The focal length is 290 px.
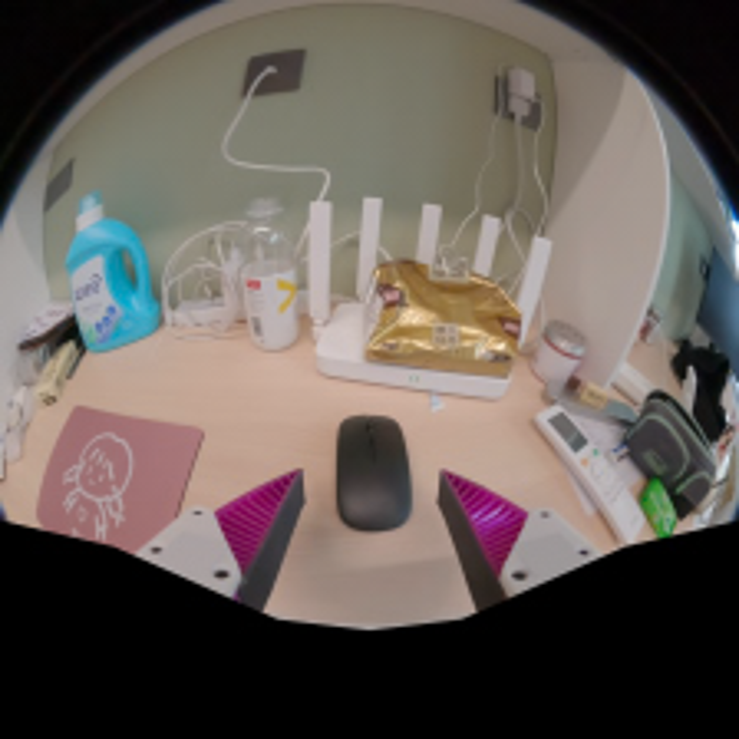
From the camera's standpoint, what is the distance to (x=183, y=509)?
182 mm

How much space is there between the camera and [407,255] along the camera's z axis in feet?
1.408

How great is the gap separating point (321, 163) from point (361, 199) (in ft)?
0.270

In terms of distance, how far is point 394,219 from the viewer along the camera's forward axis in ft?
1.283

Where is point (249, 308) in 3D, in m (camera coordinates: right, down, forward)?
(-0.142, -0.071, 0.314)

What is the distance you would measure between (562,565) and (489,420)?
0.792 feet

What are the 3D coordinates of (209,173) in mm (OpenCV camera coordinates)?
(-243, -296, 306)

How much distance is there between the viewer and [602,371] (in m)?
0.293

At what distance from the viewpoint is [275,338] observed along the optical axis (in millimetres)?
336

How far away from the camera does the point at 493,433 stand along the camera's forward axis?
27.4cm

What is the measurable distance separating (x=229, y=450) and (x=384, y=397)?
167 millimetres

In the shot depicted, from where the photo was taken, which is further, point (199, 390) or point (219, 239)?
point (219, 239)

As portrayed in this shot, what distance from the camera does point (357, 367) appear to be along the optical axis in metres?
0.304

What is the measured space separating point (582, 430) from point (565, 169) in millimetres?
401

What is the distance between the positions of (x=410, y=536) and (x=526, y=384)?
0.252 m

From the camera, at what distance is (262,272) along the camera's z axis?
11.29 inches

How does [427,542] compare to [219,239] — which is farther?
[219,239]

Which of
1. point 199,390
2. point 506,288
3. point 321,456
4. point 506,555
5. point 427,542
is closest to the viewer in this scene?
point 506,555

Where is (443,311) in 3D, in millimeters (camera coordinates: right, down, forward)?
(74, -57, 280)

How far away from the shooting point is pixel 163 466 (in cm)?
20.6

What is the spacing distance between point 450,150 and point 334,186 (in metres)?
0.183

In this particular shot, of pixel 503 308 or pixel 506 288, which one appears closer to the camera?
pixel 503 308

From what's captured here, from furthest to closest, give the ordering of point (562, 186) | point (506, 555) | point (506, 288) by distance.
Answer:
1. point (506, 288)
2. point (562, 186)
3. point (506, 555)
